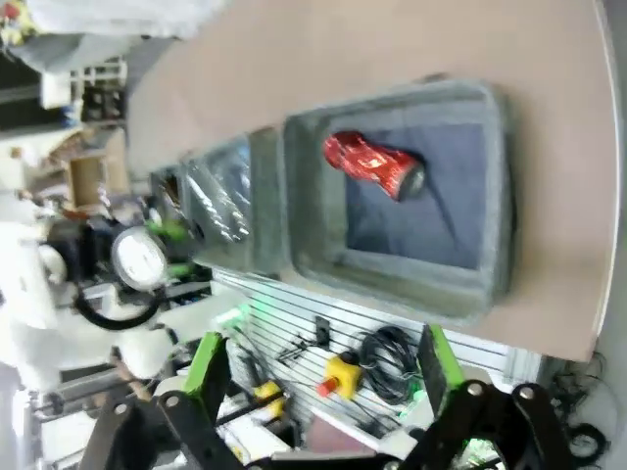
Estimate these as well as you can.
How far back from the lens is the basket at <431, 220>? around 40.0 centimetres
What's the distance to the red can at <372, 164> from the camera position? around 39.9 centimetres
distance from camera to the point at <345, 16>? around 42.9 centimetres
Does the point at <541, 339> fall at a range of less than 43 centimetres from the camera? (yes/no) yes
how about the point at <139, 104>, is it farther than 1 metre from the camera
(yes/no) yes
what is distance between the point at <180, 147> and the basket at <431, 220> around 75.8 centimetres
